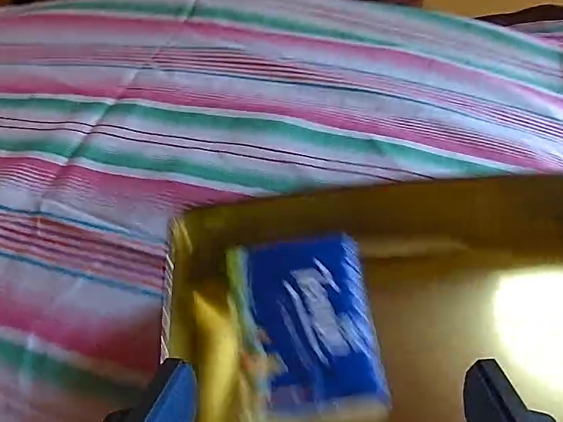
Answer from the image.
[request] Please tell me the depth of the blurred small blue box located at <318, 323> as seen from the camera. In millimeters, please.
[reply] 177 mm
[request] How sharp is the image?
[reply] Blurry, especially the blue item
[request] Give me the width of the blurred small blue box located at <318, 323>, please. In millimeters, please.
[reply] 50 mm
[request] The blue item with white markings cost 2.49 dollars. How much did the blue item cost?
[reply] The blue item cost 2.49 dollars.
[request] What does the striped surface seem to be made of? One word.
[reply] Fabric
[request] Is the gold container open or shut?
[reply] The gold container is open.
